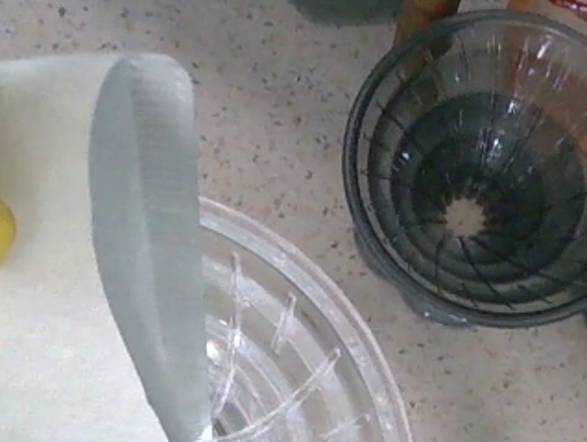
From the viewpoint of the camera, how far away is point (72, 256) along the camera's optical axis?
0.110 meters

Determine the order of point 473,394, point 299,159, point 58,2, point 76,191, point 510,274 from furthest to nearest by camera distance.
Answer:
point 58,2
point 299,159
point 473,394
point 510,274
point 76,191

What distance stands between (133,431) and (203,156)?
21.3 centimetres

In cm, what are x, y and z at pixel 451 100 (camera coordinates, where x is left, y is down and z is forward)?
(-5.8, -4.4, 26.5)

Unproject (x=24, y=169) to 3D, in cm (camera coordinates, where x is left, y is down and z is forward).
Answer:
(3.8, -0.7, 11.0)

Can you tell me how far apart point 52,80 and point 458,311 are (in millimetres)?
147

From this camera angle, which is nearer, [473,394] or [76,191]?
[76,191]

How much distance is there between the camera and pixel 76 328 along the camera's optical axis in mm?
113

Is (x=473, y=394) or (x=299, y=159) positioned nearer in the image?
(x=473, y=394)

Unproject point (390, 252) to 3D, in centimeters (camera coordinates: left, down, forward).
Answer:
(-3.1, 1.0, 23.0)

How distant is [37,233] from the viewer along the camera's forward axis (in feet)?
0.363

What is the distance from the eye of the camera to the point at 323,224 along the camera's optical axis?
1.025ft

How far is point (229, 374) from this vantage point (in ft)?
0.881

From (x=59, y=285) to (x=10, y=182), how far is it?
0.054ft

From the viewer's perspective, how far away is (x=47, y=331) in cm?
11.4

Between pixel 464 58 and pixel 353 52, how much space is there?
8.7cm

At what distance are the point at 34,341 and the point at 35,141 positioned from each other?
0.100 ft

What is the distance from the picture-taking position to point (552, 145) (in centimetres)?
26.5

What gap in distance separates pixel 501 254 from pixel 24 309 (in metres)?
0.201

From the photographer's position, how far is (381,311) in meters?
0.303

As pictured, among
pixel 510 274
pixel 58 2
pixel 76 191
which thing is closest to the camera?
pixel 76 191

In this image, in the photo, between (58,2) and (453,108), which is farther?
(58,2)

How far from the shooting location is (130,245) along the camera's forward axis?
11.5cm
